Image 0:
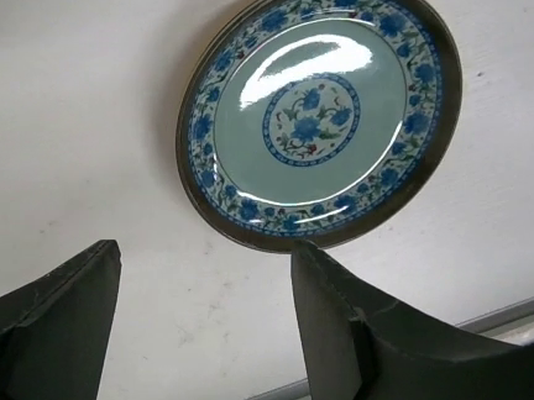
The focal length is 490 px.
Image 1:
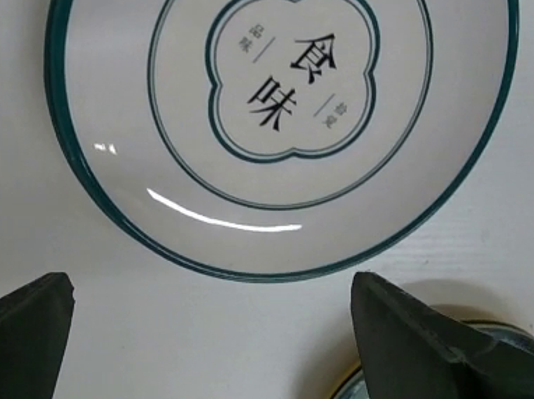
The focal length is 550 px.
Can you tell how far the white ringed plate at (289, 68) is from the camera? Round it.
22cm

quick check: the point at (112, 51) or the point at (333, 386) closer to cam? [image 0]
The point at (333, 386)

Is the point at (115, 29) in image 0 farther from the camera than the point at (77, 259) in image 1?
No

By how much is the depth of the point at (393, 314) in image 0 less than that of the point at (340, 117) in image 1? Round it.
15cm

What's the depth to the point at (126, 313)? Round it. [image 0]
30cm

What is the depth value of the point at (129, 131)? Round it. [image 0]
24cm

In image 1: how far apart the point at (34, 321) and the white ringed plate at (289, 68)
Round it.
15cm

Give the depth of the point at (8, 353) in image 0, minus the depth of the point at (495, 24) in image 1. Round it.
-17cm

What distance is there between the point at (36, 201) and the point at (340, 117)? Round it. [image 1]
14cm

